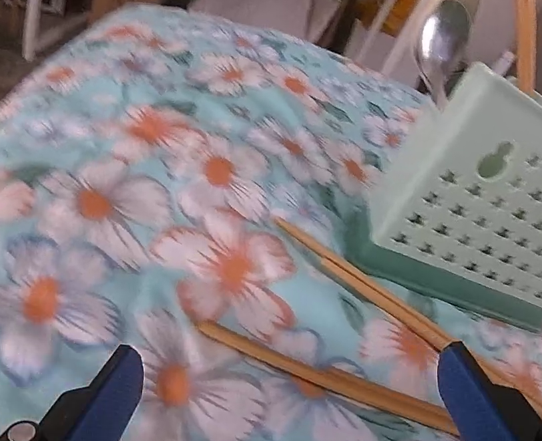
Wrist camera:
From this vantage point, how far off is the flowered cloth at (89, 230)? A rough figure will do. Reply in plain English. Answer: The flowered cloth at (89, 230) appears at a camera distance of 175 millimeters.
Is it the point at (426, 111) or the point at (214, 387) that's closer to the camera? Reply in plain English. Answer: Of the point at (214, 387) and the point at (426, 111), the one nearer the lens is the point at (214, 387).
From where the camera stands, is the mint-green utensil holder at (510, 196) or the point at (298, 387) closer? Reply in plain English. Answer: Between the point at (298, 387) and the mint-green utensil holder at (510, 196), the nearer to the camera turns out to be the point at (298, 387).
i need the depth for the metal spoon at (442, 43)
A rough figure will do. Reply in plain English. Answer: Relative to the camera, the metal spoon at (442, 43) sits at a depth of 190 millimeters.
